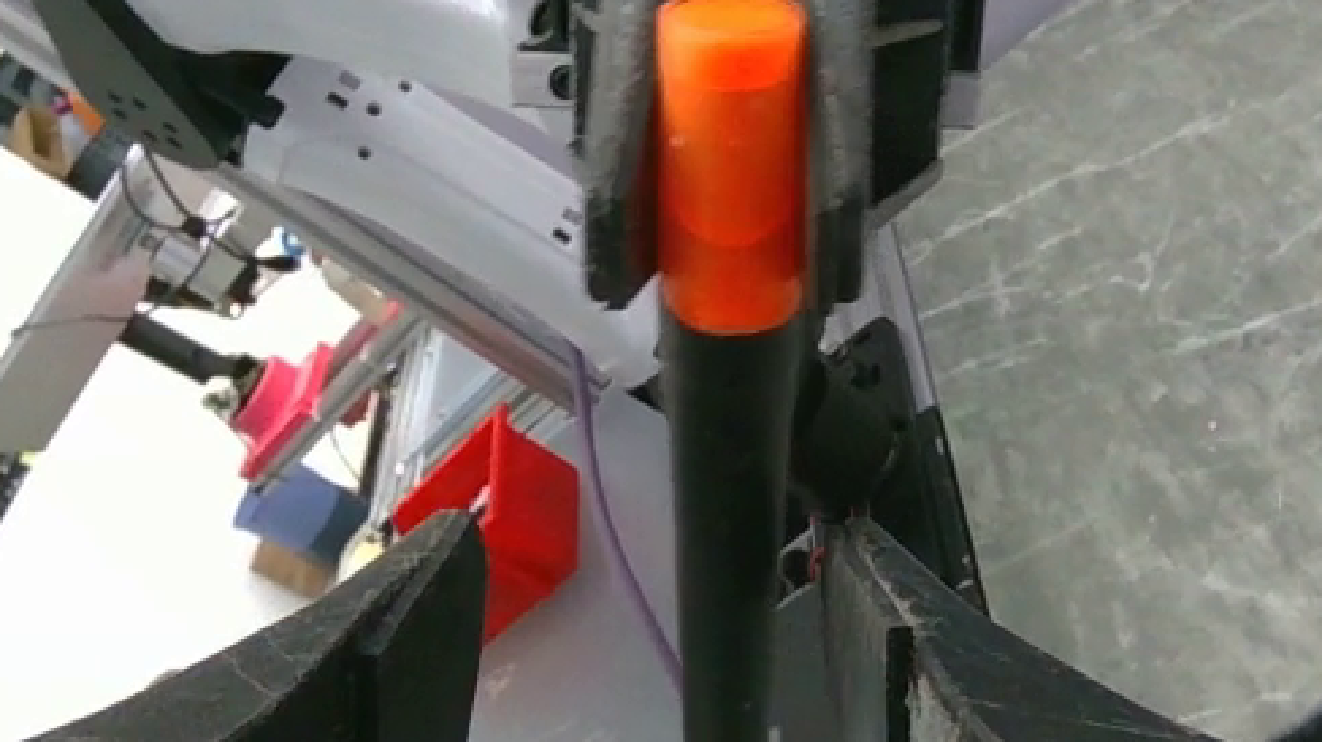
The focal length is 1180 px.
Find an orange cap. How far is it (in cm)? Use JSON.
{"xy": [732, 36], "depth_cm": 11.7}
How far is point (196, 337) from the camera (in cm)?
148.8
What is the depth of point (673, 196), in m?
0.124
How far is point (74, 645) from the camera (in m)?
2.685
